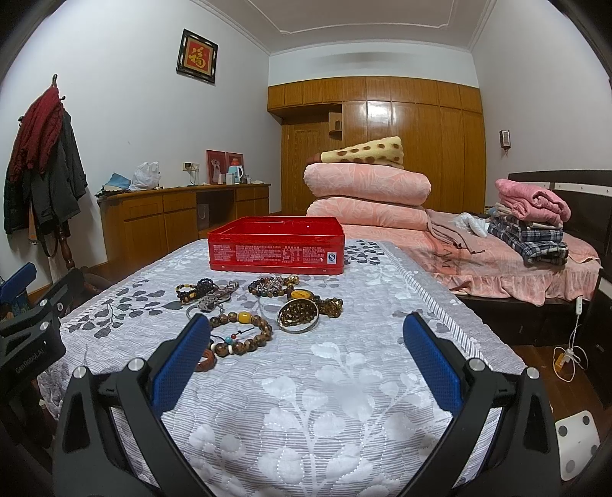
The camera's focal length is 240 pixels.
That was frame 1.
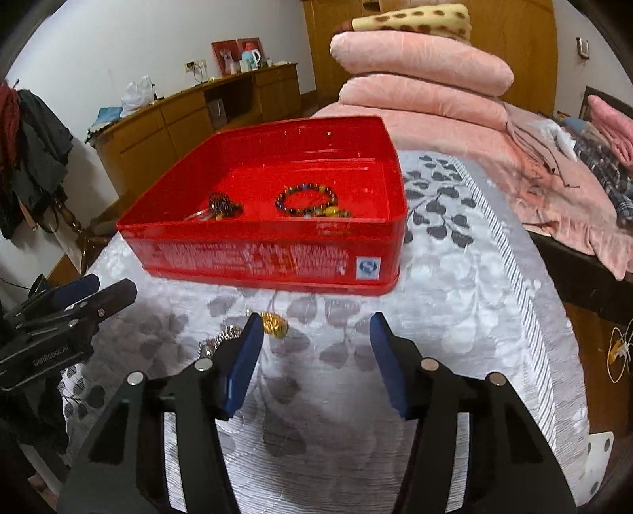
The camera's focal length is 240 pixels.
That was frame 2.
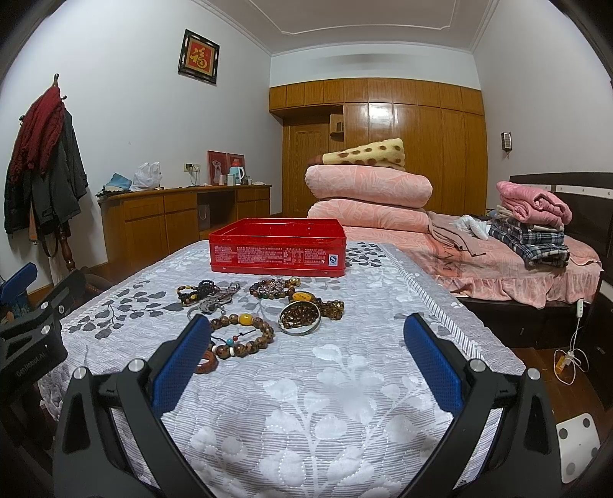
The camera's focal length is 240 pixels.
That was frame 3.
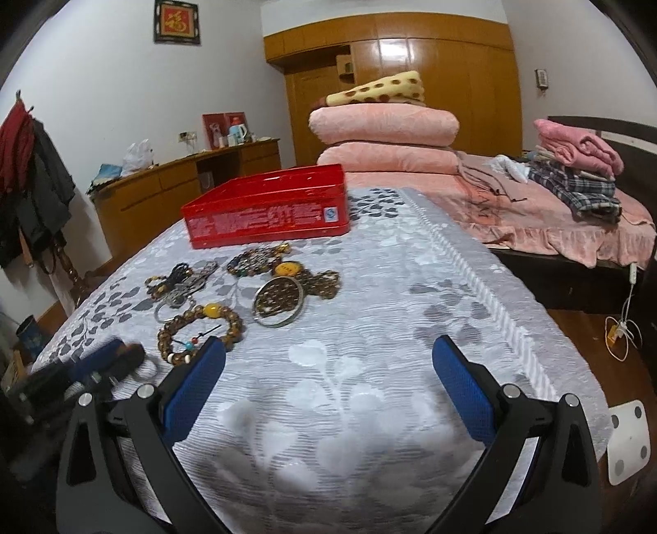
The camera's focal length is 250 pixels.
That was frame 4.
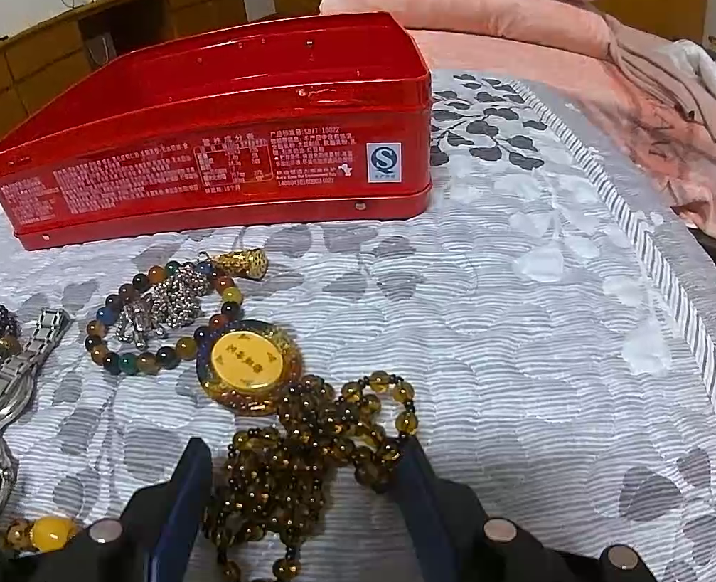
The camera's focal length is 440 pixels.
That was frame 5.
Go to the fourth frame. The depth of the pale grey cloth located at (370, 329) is 0.2 m.
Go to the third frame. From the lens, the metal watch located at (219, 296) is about 0.3 m away.
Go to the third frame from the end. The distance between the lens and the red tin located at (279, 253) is 0.4 m.
